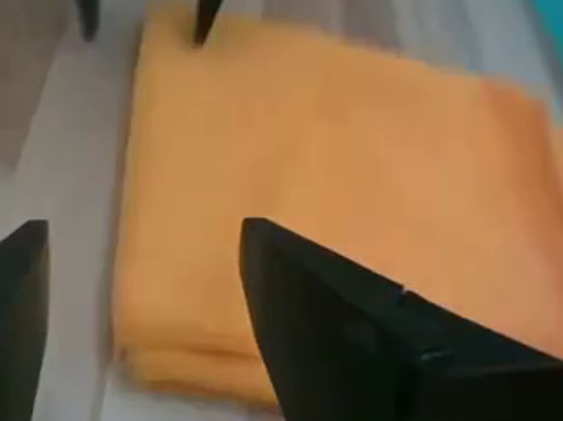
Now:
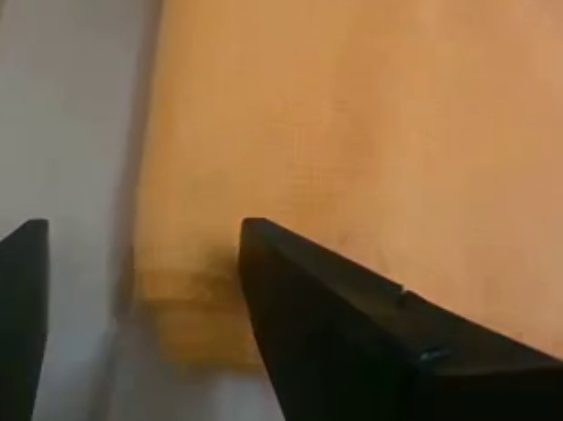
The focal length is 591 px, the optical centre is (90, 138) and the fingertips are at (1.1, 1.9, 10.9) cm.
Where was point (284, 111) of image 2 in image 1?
[211, 222]
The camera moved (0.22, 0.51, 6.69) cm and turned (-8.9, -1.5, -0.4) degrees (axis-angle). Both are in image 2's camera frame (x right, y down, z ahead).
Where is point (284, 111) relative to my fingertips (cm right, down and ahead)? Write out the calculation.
In image 1: (211, 222)
Lens distortion: small
Corrected for the turn = (211, 222) rotated by (8.9, 1.5, 0.4) degrees = (226, 131)
Disparity in x = 226 - 284 = -58 px
Pixels from centre = 226 - 90 = 136 px
Depth = (focal length · move right - pixels from centre · move ahead) / disparity = (591 · 0.22 - 136 · 6.69) / (-58) = (130.02 - 909.84) / (-58) = -779.82 / (-58) = 13.4 cm
Right of the camera = (x - centre x) · depth / focal length = (284 - 90) · 13.4 / 591 = 4.4 cm
Down from the camera = (y - centre y) · depth / focal length = (111 - 138) · 13.4 / 591 = -0.6 cm
From the fingertips = (right, down, depth) - fingertips = (4.4, -0.6, 13.4) - (1.1, 1.9, 10.9) = (3.3, -2.5, 2.5) cm
Between the fingers? no
